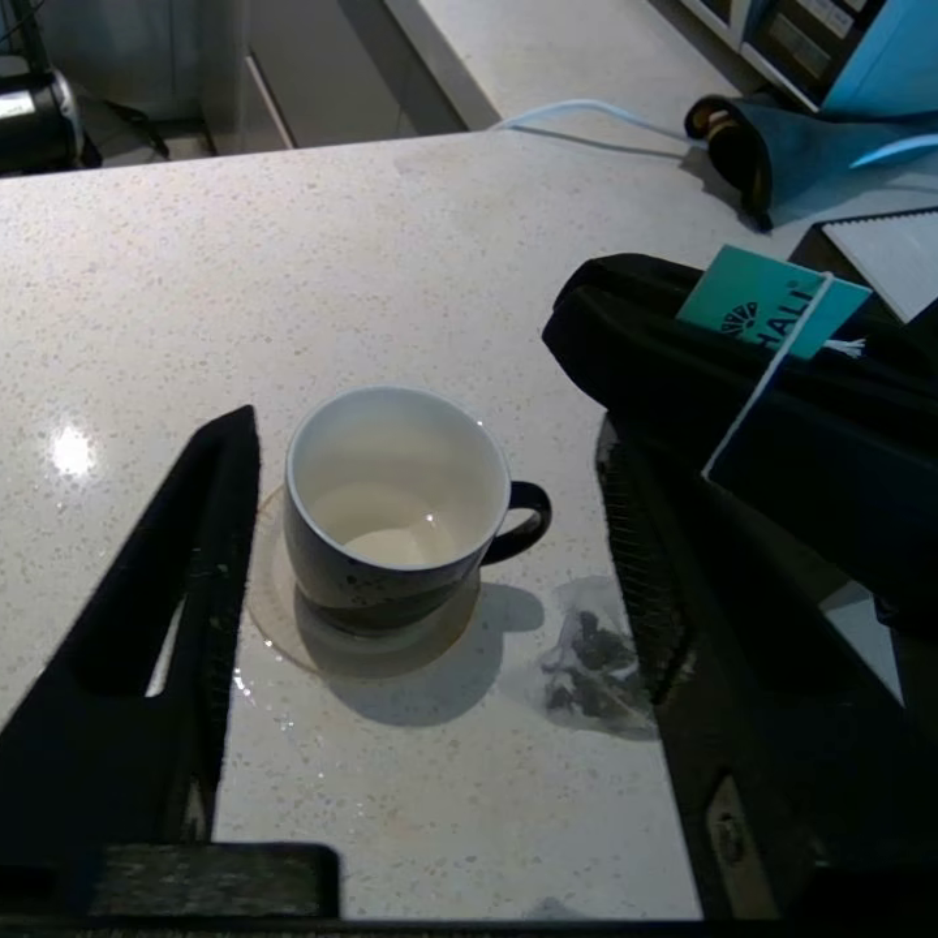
How is the cup positioned relative to the camera? Give its x, y, z in mm, where the axes are x right, y down, z forward.
(21, 3, 366)

